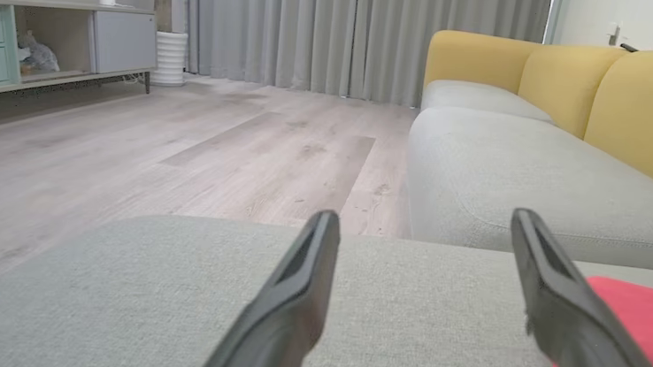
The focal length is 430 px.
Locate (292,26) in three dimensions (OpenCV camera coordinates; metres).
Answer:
(-0.259, -1.260, 3.623)

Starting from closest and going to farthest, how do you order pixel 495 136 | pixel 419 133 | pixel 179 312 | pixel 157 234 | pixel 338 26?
pixel 179 312, pixel 157 234, pixel 495 136, pixel 419 133, pixel 338 26

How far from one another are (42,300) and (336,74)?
3.48 metres

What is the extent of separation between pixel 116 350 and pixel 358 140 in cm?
212.7

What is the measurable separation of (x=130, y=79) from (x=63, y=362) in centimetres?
317.0

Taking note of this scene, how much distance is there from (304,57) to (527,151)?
117.55 inches

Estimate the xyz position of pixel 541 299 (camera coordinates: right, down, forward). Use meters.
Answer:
(0.043, 0.023, 0.080)

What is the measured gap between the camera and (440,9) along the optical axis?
334.3 cm

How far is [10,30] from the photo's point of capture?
1.95m

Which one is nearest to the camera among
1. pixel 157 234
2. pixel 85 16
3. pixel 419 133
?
pixel 157 234

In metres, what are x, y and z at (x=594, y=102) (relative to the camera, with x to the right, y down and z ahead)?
(1.022, -0.319, 1.501)

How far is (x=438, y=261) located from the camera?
1.354 ft

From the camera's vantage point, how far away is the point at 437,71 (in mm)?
2777

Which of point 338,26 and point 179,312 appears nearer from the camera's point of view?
point 179,312

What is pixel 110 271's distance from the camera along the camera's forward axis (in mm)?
386

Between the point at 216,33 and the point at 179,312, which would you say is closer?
the point at 179,312

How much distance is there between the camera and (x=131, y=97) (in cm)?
279.6

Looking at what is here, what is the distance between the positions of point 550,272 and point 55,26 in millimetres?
2824

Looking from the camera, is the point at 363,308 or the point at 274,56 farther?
the point at 274,56

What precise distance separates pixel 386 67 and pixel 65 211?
274.8cm

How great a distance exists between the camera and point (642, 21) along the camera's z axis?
5.504ft

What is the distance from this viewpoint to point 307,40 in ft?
11.93

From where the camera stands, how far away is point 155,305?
0.34 meters
